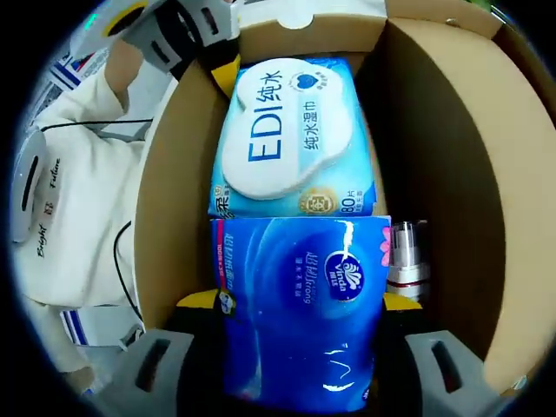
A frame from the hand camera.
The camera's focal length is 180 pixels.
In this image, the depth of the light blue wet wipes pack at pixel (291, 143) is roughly 8.9 cm.
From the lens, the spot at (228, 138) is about 9.8 cm away.
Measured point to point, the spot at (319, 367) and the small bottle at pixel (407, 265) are 7.8 cm apart.
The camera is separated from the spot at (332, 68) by 10.4 cm.
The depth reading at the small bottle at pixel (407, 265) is 9.4 cm.
